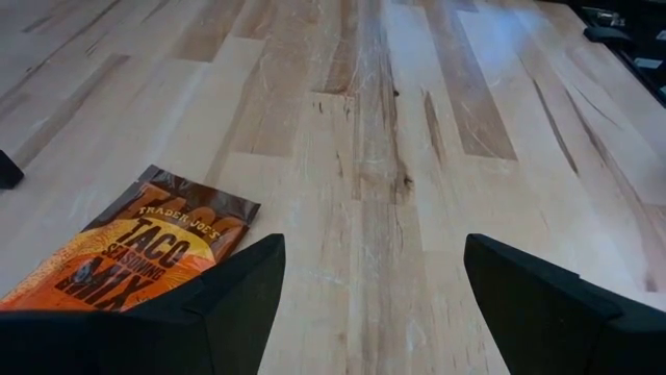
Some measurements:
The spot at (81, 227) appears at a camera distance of 7.4 inches.
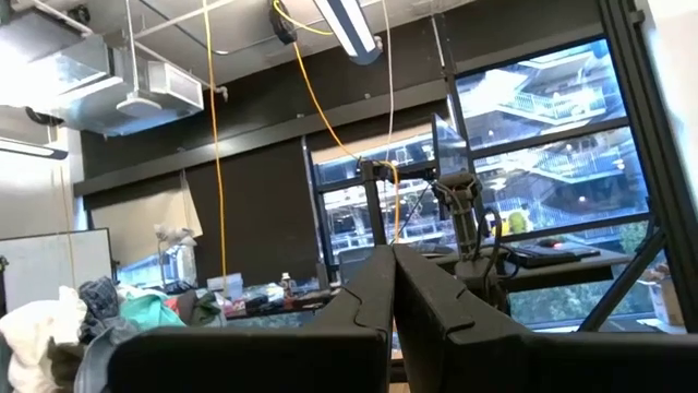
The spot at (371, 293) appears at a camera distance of 2.8 inches.
